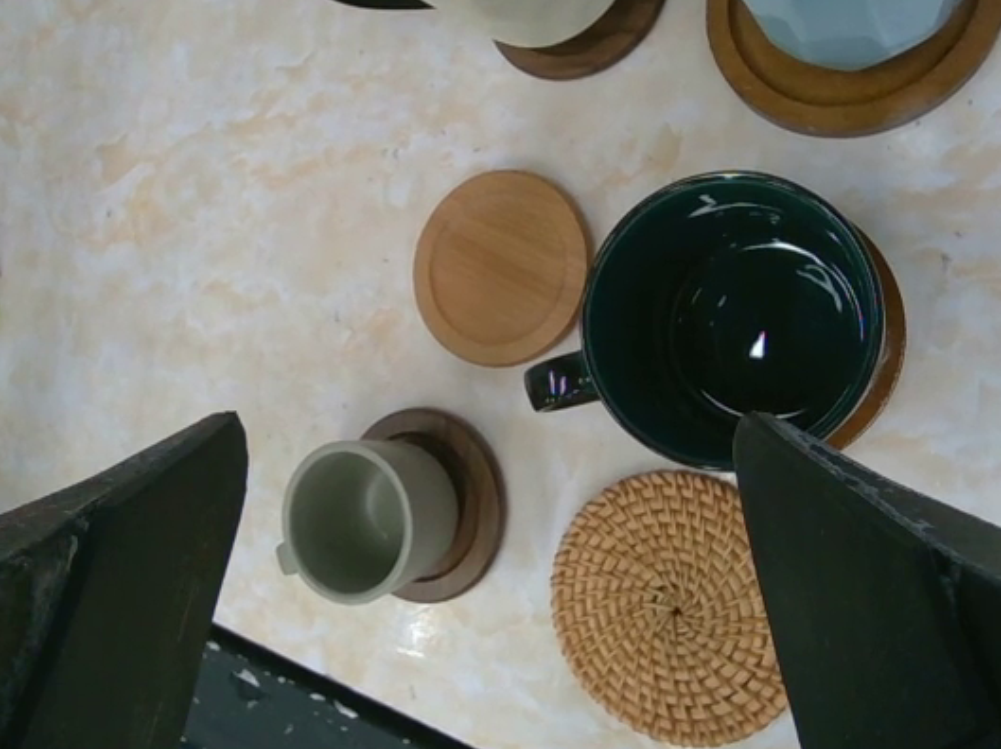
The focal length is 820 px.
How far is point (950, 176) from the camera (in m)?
0.300
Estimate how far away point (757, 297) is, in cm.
32.0
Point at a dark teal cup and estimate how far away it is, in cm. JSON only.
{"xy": [731, 322], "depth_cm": 32.4}
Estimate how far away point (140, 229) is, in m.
0.492
